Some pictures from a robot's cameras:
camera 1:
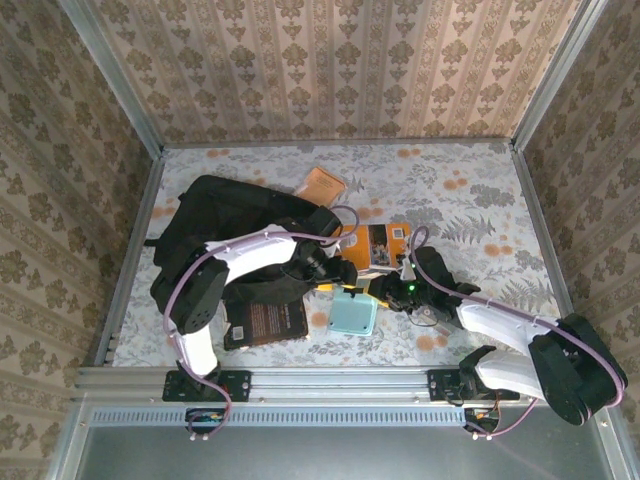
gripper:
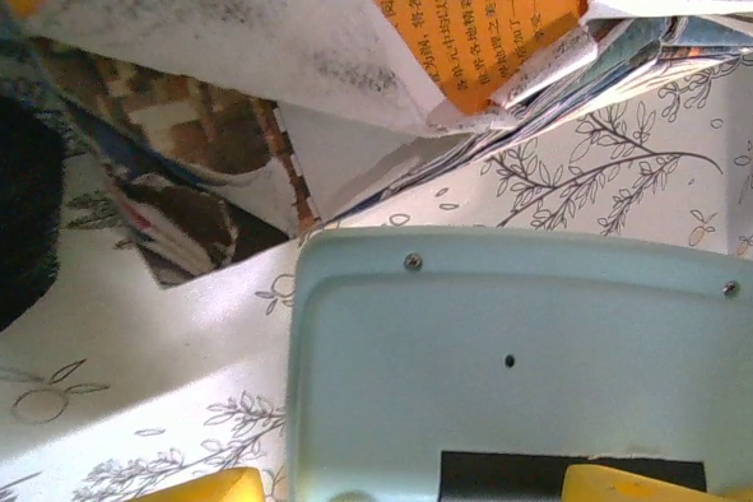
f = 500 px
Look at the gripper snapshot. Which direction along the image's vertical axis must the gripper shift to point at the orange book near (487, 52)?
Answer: up
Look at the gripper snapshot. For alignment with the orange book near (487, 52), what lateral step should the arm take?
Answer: 13 mm right
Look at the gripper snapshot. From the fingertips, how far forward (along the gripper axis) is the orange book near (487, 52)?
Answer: 39 mm
